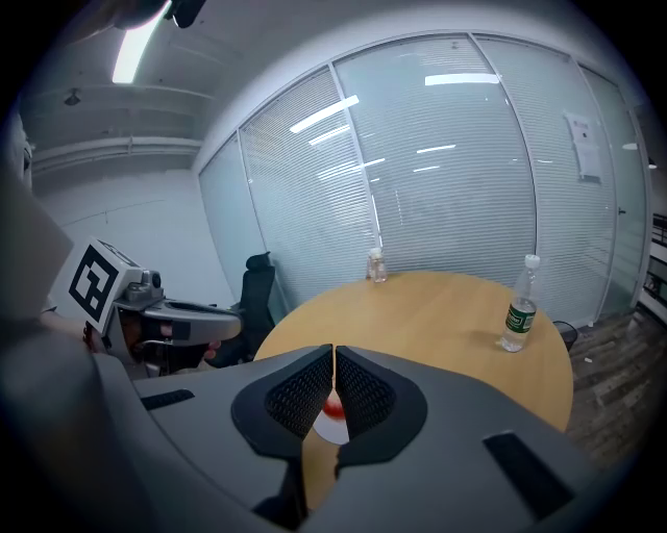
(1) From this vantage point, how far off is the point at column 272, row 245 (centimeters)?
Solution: 140.7 centimetres.
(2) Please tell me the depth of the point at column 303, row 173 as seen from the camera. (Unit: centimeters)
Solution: 106.9 centimetres.
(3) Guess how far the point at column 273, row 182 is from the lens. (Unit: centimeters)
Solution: 120.1 centimetres.
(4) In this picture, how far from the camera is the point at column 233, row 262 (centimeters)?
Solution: 177.9 centimetres.
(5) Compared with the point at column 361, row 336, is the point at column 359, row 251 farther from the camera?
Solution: Yes.
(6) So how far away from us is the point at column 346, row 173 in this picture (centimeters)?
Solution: 95.3 centimetres.
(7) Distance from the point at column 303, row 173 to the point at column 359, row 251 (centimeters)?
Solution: 71.8 centimetres.
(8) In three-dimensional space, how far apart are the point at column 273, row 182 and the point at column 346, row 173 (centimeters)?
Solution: 65.5 centimetres.
